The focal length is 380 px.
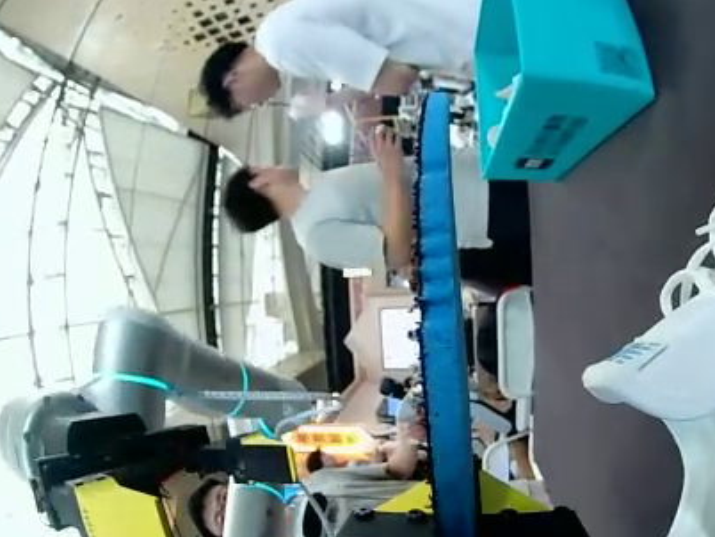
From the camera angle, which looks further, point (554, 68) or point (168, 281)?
point (168, 281)

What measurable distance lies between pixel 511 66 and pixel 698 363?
0.745 m

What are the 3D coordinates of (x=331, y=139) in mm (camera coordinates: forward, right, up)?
(7391, -640, 2627)

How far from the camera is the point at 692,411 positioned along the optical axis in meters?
0.065

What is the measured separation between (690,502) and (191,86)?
7387 millimetres

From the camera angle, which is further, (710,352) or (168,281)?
(168,281)

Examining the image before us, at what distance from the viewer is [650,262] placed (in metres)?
0.296

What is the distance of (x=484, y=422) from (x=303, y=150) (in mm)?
6035

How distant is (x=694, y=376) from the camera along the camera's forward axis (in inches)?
2.78

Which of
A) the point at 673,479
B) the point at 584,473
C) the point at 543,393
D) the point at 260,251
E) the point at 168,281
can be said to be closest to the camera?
the point at 673,479

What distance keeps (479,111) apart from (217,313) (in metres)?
6.587

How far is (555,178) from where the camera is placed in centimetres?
58.0

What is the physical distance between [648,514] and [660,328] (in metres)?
0.337

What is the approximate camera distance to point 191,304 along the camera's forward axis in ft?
19.724

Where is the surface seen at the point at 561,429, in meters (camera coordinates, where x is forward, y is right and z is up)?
(0.579, 0.375, -0.301)

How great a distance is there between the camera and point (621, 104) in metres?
0.291

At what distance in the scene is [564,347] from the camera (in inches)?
22.81

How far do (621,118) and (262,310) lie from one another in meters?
7.254

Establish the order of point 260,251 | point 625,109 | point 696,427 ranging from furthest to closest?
point 260,251 > point 625,109 > point 696,427

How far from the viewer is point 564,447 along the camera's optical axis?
1.810 ft

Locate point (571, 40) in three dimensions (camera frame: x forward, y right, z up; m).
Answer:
(0.276, 0.183, 0.239)

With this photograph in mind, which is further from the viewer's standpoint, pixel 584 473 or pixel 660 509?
pixel 584 473

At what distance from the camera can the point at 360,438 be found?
4.880 metres
